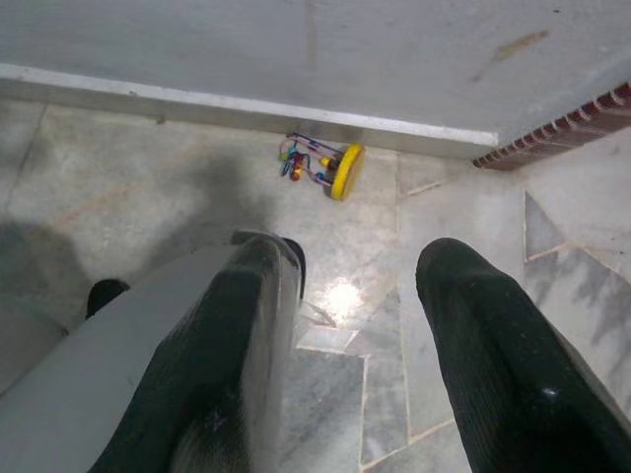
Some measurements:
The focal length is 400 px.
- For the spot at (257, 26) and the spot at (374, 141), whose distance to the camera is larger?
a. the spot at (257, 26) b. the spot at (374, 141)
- b. the spot at (374, 141)
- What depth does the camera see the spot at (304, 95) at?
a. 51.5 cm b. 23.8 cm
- a. 51.5 cm
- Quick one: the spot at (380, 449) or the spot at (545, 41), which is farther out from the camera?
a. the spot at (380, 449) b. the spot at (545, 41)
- a. the spot at (380, 449)
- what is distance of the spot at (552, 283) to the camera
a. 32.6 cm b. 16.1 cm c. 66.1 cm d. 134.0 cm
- c. 66.1 cm
